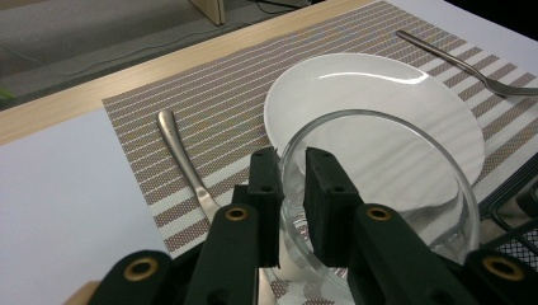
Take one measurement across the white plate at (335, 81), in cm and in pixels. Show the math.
True size ≈ 20.1 cm
Edges: (268, 95), (480, 128)
Apparent size = √((480 − 268)² + (128 − 95)²) = 215 px
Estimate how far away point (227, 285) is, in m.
0.050
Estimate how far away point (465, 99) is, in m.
0.303
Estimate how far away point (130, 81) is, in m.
0.330
